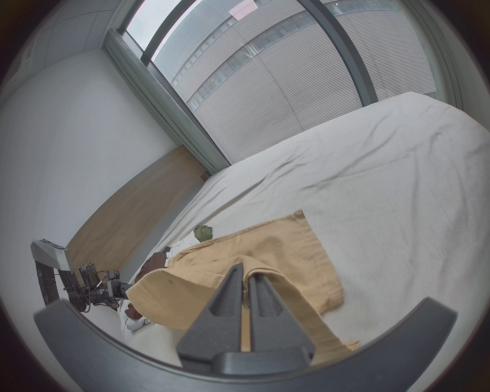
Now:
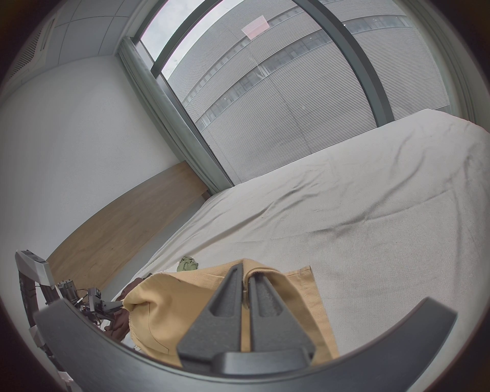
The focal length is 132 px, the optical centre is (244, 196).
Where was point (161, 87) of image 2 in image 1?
[153, 74]
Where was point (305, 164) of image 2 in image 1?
[296, 141]
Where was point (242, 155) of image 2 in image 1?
[237, 136]
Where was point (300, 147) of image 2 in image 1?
[291, 126]
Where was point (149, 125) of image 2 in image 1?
[144, 113]
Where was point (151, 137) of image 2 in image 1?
[148, 125]
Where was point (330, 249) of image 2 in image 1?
[314, 198]
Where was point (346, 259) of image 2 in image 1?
[326, 202]
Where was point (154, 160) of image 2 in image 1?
[153, 146]
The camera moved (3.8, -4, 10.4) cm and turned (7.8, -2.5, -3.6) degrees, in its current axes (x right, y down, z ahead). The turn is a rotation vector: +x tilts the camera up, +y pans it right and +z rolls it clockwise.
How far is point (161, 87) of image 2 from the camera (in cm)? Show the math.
In image 1: (153, 74)
Lens distortion: too large to triangulate
Depth by eye: about 94.5 cm
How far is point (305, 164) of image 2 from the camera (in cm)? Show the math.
In image 1: (296, 141)
Lens distortion: small
Without the rotation = (296, 141) rotated by (-7.8, 2.5, 3.6) degrees = (303, 164)
Parallax in x = 303 - 305 = -2 px, too small to triangulate
Depth by eye: about 67.6 cm
